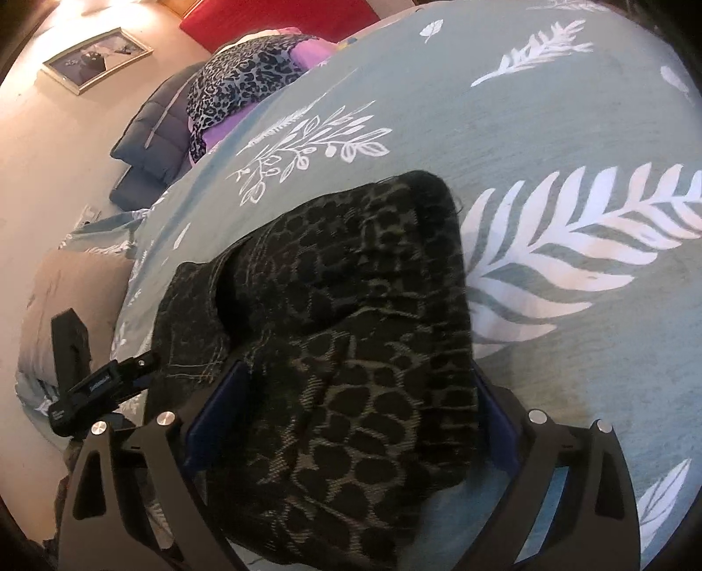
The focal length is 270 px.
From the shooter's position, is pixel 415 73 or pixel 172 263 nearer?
pixel 415 73

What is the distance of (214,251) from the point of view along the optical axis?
32.4 centimetres

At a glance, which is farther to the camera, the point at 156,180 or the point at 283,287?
the point at 156,180

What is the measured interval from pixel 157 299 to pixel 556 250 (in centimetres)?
52.7

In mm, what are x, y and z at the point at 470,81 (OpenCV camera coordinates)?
(126, -210, 194)

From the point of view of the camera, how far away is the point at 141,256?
631 mm

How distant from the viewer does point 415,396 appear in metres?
0.074

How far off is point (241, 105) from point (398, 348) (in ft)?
3.406

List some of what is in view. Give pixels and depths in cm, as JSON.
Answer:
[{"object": "grey leopard-print cloth", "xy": [237, 78], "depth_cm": 68.7}, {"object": "dark quilted cushion", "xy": [153, 132], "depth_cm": 97.3}]

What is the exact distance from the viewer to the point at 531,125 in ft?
0.446

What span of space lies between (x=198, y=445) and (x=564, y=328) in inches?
5.61

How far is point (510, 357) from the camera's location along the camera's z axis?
0.094m

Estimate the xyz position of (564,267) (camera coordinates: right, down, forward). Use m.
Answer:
(0.101, -0.009, 0.095)

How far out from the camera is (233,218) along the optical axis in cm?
33.7

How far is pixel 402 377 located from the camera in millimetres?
79

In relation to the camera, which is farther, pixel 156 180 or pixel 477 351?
pixel 156 180

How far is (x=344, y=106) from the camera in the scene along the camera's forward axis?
1.043ft

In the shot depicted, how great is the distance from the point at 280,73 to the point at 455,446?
1036 mm
